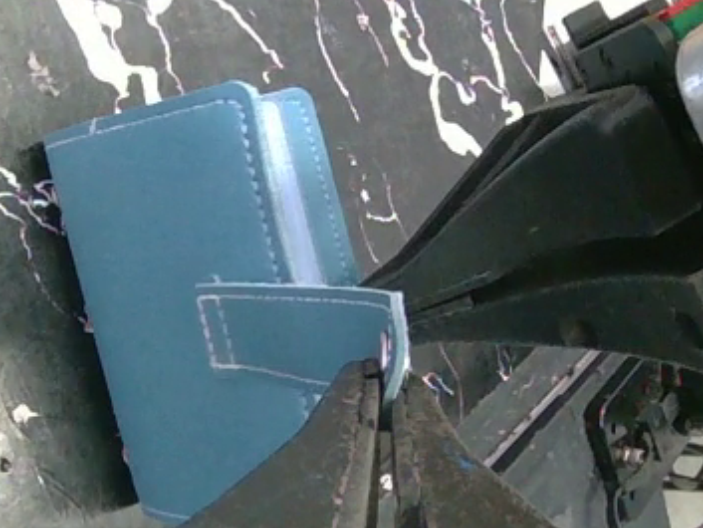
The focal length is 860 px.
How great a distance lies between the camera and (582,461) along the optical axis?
0.424 m

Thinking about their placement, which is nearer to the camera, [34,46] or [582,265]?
[582,265]

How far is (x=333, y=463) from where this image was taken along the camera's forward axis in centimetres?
9.8

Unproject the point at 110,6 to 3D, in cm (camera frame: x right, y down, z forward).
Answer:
(-6.8, -7.3, 25.0)

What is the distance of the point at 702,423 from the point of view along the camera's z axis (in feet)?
1.547

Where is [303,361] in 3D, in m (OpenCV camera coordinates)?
(-0.009, 0.020, 0.177)

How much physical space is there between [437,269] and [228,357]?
0.052m

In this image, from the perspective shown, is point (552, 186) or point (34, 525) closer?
point (552, 186)

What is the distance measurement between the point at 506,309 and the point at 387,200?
149 mm

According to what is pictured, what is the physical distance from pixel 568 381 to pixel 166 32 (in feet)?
0.852

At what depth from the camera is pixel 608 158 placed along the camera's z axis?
14.4cm

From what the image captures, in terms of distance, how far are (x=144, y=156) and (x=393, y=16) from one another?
0.547 feet

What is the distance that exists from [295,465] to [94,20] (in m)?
0.186

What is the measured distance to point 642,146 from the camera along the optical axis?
140 mm

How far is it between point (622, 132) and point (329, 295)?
0.062 meters

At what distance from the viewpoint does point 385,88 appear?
333 millimetres

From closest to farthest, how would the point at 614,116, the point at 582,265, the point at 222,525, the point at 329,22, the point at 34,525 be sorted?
the point at 222,525 < the point at 614,116 < the point at 582,265 < the point at 34,525 < the point at 329,22

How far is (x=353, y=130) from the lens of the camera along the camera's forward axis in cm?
31.9

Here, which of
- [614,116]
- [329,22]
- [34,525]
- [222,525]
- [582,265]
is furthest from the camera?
[329,22]

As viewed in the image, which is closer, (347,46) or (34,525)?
(34,525)

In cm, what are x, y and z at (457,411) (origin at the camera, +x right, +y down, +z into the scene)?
(4.4, 6.1, 35.2)

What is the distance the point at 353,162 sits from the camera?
31.8cm

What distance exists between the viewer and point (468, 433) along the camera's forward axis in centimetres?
35.8
